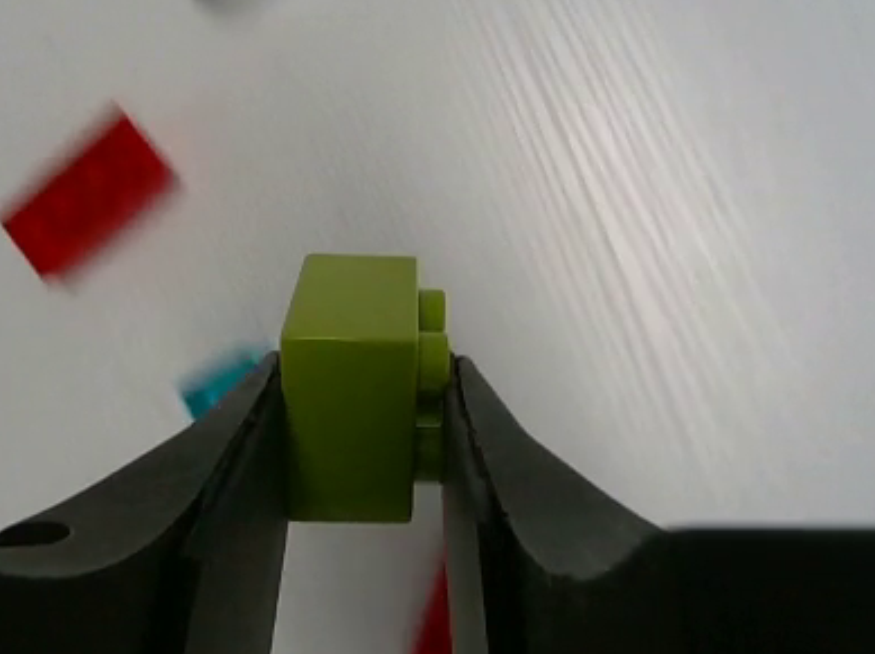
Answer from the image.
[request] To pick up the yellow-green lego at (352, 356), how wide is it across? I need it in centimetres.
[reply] about 2.4 cm
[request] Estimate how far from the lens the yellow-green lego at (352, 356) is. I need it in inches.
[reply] about 4.8 in
